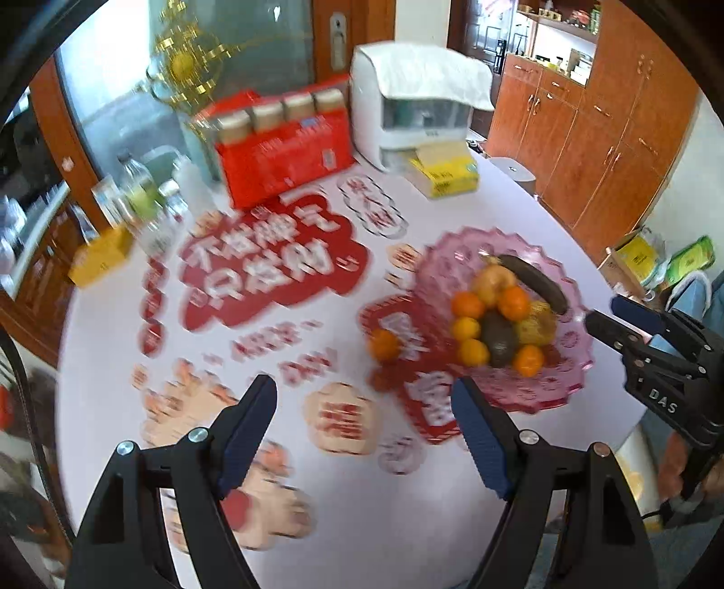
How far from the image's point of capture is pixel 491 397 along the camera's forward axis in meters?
0.255

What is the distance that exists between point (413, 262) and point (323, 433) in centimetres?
28.4

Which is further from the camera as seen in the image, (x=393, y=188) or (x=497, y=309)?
(x=393, y=188)

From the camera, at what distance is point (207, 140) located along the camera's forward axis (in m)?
0.509

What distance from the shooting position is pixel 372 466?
0.275 m

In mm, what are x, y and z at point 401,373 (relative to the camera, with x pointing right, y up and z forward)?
(51, -82, 335)

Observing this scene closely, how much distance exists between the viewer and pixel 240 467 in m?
0.072

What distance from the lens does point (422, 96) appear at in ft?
1.289

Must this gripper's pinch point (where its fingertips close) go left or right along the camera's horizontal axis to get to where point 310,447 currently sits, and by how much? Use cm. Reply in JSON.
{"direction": "left", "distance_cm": 5.7}

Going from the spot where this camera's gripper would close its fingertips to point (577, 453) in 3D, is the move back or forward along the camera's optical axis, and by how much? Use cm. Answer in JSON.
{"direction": "back", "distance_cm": 7.1}

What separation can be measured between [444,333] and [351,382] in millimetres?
129

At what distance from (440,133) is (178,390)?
66.6 centimetres

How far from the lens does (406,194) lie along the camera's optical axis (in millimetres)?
527

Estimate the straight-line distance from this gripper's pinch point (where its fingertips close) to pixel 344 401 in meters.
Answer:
0.202

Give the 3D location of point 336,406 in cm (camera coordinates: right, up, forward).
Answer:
(-2.7, -11.7, 31.3)

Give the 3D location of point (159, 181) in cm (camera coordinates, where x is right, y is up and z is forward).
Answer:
(-45.6, 28.4, 46.1)

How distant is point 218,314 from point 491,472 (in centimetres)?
40.1

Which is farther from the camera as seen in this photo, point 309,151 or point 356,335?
point 309,151

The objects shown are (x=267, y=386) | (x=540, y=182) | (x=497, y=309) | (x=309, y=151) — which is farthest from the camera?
(x=540, y=182)

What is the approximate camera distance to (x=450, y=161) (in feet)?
1.628

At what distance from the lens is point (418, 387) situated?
325 millimetres

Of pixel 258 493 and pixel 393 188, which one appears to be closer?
pixel 258 493

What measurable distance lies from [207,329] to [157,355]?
0.098 m

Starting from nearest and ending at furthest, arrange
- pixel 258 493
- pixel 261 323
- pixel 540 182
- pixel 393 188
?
pixel 258 493 < pixel 261 323 < pixel 393 188 < pixel 540 182

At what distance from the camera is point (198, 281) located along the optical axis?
0.411 meters

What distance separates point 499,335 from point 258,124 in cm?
51.3

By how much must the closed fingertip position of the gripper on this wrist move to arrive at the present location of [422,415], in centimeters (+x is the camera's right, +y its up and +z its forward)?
(7.4, -9.3, 17.6)
